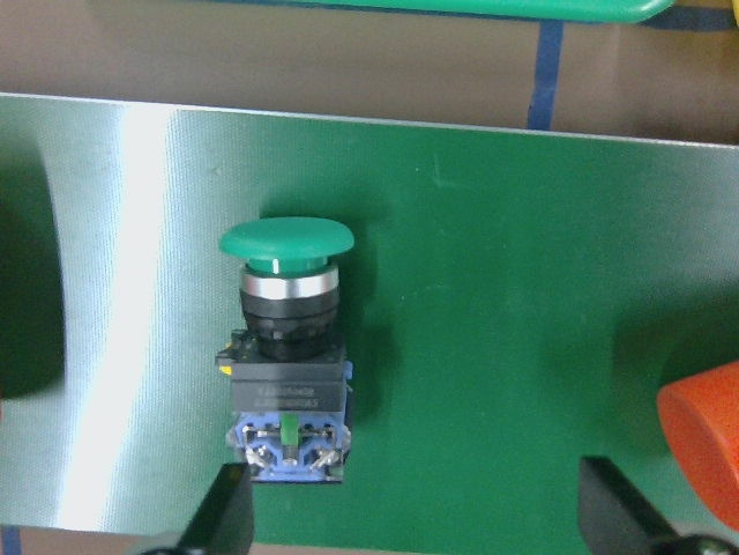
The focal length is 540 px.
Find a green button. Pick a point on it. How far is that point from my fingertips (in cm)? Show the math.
Where the fingertips would meet: at (411, 471), depth: about 16.0 cm
Green button: at (275, 245), depth: about 14.7 cm
Forward = object depth - fingertip depth = 14.7 - 16.0 = -1.3 cm
Right of the fingertips: about -3.8 cm
Down from the fingertips: about -6.6 cm
Straight-line distance = sqrt(forward^2 + right^2 + down^2) = sqrt((-1.3)^2 + (-3.8)^2 + (-6.6)^2) = 7.7 cm
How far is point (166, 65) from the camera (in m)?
0.227
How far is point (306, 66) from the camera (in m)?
0.226
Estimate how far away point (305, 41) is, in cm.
22.3
